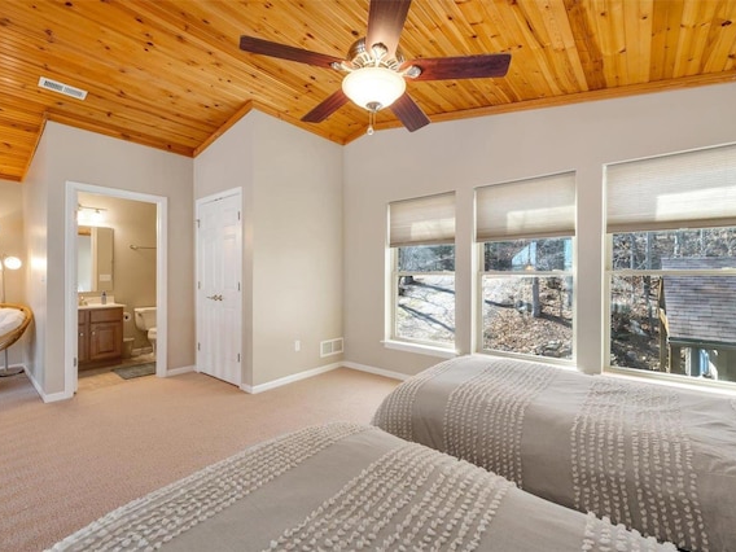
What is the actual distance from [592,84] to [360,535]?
3630 mm

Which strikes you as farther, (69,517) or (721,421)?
(69,517)

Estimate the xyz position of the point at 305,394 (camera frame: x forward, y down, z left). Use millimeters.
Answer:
(3719, 1233, 652)

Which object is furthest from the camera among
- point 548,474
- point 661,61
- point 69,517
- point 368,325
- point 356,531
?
point 368,325

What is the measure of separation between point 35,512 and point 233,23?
329cm

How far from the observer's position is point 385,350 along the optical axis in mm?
4382

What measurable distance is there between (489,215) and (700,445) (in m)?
2.71

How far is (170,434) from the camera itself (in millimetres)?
2805

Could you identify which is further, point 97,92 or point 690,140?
point 97,92

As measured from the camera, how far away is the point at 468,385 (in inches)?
76.3

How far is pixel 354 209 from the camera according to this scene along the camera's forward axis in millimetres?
4696

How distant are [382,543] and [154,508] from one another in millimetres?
542

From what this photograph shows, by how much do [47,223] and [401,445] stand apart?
13.4ft

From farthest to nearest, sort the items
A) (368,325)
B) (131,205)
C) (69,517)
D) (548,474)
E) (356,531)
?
(131,205) → (368,325) → (69,517) → (548,474) → (356,531)

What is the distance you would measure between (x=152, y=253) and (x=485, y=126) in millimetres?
5194

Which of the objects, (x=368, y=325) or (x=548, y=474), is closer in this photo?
(x=548, y=474)

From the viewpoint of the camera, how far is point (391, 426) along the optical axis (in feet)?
6.31

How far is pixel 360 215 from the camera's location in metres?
4.63

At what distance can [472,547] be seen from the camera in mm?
730

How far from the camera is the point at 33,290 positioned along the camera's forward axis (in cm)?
414

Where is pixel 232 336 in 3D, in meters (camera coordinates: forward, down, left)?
(4.01, 0.68, 1.51)

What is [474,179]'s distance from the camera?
12.2ft

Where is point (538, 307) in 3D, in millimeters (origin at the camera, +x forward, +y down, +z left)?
(3530, 315, -1687)
